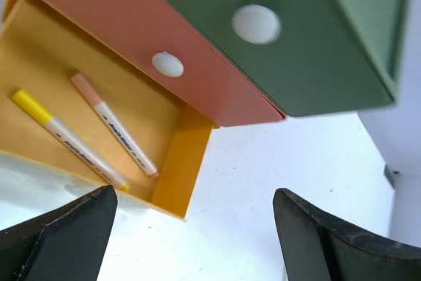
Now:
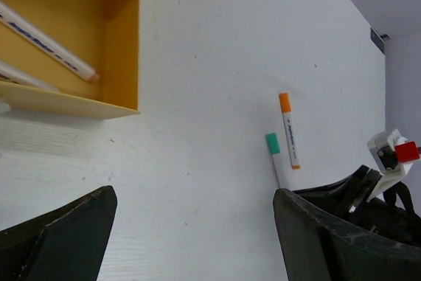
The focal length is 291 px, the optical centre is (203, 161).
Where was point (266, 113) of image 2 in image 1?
hidden
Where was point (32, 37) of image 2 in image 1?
[121, 137]
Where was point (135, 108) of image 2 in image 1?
[182, 216]
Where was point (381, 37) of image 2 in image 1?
[394, 172]
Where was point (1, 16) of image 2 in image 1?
[106, 118]
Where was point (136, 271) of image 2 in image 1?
out of view
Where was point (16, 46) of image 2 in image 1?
[107, 139]
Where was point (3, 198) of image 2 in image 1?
hidden
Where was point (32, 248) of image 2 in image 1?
on the gripper
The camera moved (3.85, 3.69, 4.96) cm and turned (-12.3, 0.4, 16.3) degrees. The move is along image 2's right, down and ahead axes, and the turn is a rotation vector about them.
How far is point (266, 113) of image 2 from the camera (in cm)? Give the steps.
Match in image 1: hidden, so can't triangulate
Depth by eye: about 42.7 cm
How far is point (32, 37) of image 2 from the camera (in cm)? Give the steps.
Match in image 1: (121, 137)
Lens distortion: small
Corrected for the turn = (121, 137) rotated by (12.3, -0.4, -16.3) degrees = (103, 98)
Disparity in x = 103 - 32 = 71 px
Pixels from centre = 103 - 203 = -100 px
Depth = (focal length * move right - pixels from centre * move ahead) / disparity = (291 * 3.85 - (-100) * 4.96) / 71 = (1120.35 - (-496)) / 71 = 1616.35 / 71 = 22.8 cm
